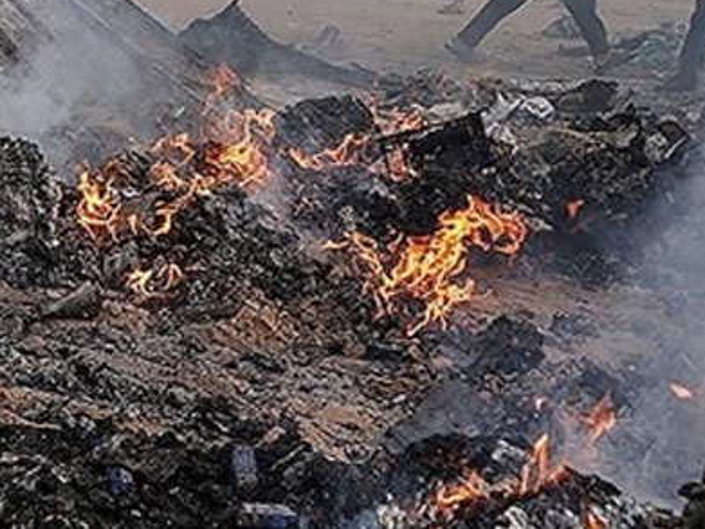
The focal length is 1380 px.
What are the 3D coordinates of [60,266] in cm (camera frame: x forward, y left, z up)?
(543, 112, 0)

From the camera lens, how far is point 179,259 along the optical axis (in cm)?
550

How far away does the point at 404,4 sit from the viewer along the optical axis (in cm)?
1709

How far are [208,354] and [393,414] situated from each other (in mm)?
775

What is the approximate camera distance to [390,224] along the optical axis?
5.92 meters

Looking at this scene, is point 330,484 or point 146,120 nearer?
point 330,484

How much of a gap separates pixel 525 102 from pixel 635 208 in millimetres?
2215

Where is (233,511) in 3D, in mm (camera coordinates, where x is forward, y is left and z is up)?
(3371, 282, -593)

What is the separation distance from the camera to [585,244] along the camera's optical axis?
19.9 feet

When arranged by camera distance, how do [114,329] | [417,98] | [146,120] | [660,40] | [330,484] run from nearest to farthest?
1. [330,484]
2. [114,329]
3. [146,120]
4. [417,98]
5. [660,40]

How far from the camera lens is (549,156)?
257 inches

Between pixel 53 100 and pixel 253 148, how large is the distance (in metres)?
1.49

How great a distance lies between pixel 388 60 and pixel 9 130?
5.62 meters

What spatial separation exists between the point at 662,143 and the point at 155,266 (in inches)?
97.9

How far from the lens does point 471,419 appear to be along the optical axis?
4.06 metres

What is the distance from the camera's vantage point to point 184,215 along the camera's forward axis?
5659 millimetres

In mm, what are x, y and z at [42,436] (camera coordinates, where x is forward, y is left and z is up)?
(3799, 828, -458)

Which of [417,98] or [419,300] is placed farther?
[417,98]

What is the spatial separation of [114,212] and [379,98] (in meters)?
3.46

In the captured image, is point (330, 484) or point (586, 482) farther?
point (330, 484)

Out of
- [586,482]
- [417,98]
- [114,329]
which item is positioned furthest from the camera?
[417,98]

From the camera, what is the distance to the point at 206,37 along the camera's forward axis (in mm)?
9277

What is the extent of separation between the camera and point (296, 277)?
5.43 metres
